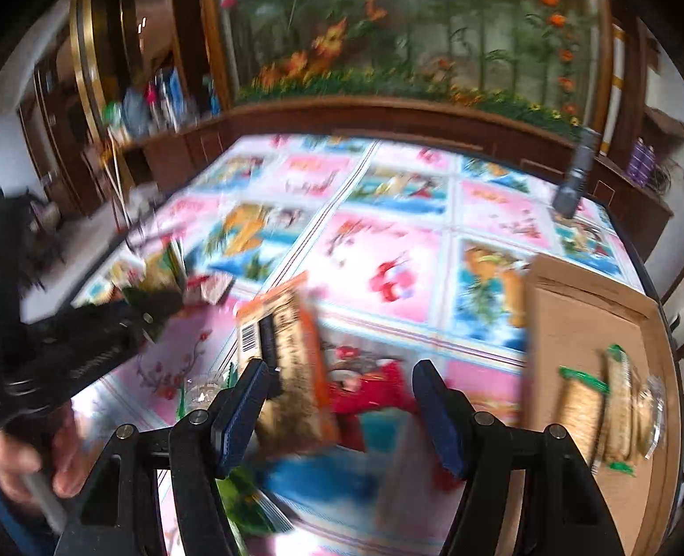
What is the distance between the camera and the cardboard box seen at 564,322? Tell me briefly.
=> The camera sees the cardboard box seen at 564,322 at a depth of 18.5 centimetres.
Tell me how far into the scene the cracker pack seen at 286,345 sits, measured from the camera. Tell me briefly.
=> The range from the camera to the cracker pack seen at 286,345 is 15.8 centimetres.
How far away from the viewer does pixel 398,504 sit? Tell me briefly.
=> Pixel 398,504 appears at a camera distance of 11.4 centimetres.
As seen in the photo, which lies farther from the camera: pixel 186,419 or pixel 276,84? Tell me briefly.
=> Comparing pixel 276,84 and pixel 186,419, the more distant object is pixel 276,84.
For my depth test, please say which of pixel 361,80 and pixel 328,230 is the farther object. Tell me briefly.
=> Of pixel 361,80 and pixel 328,230, the more distant from the viewpoint is pixel 361,80.
